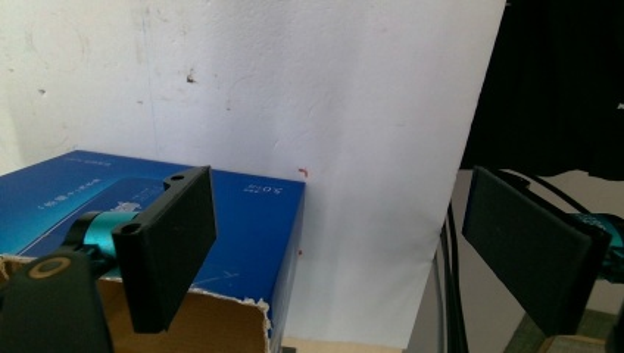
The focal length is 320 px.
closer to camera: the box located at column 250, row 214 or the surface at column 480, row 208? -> The surface at column 480, row 208, by the look of it.
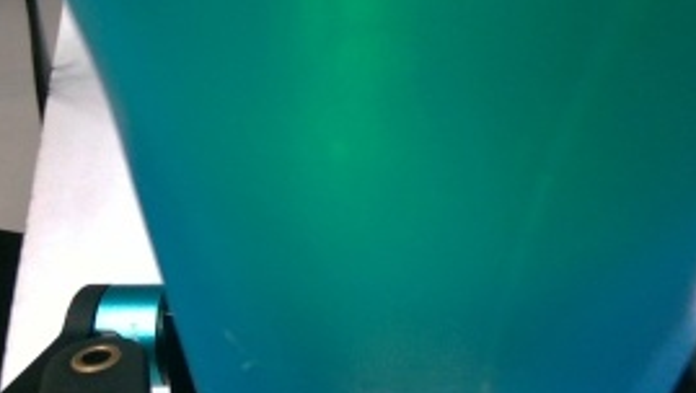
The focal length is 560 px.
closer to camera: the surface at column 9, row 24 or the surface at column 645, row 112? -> The surface at column 645, row 112, by the look of it.
